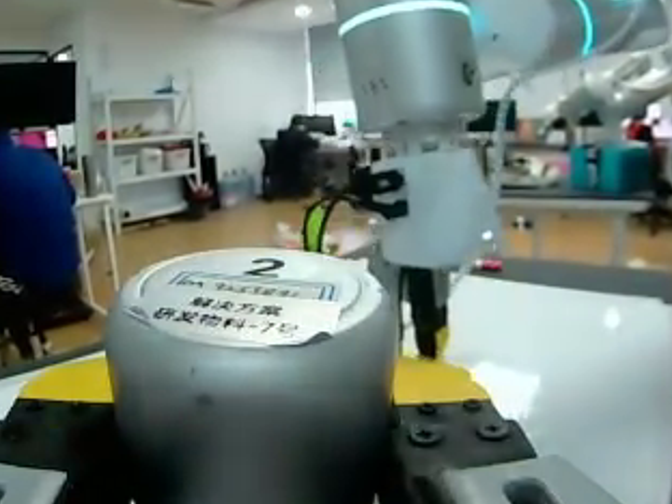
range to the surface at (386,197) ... 29 cm
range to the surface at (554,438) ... 35 cm
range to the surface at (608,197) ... 139 cm
